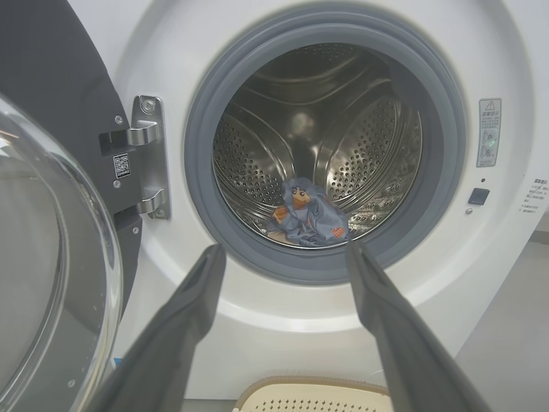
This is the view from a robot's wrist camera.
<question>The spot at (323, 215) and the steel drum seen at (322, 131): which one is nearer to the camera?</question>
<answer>spot at (323, 215)</answer>
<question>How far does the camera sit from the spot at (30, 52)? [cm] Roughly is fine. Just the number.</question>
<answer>17</answer>
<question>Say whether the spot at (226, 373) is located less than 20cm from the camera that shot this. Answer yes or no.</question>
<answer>No</answer>
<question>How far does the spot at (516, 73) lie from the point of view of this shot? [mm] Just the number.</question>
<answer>274</answer>
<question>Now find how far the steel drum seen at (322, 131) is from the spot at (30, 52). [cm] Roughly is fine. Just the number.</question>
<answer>54</answer>
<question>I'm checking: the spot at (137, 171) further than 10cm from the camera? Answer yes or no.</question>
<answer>Yes</answer>
